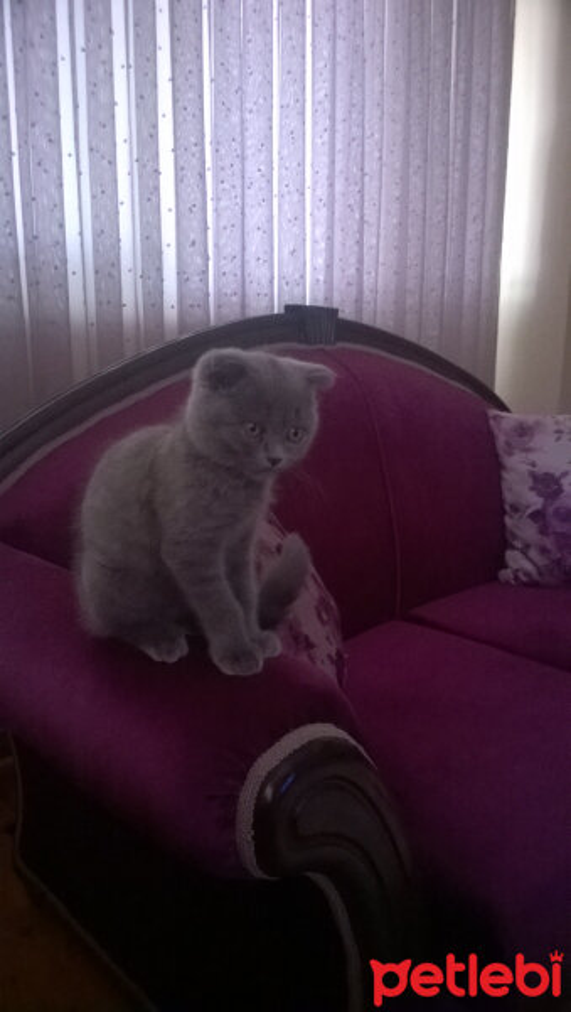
Checking the floral patterned pillow at pixel (305, 613) against the gray kitten, the farther from the camera turns out to be the floral patterned pillow.
A straight line from the floral patterned pillow at pixel (305, 613) to the gray kitten at pixel (201, 515) would be 0.258 meters long.
